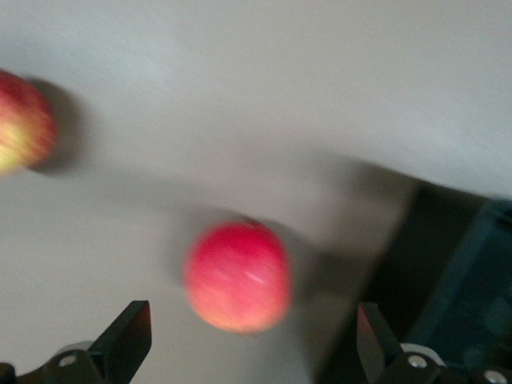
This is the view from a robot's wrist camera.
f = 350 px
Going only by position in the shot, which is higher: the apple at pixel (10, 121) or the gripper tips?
The apple at pixel (10, 121) is higher in the shot.

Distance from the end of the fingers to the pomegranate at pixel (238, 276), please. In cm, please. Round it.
That's about 7 centimeters.

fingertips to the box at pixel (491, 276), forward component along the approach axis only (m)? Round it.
Something like 0.15 meters.

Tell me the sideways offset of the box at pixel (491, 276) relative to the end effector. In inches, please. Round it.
8 inches to the right, roughly.

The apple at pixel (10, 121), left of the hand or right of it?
That's left.

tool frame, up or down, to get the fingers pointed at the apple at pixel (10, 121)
It's up in the gripper's frame.

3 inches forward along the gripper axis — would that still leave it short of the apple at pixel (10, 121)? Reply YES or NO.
NO.

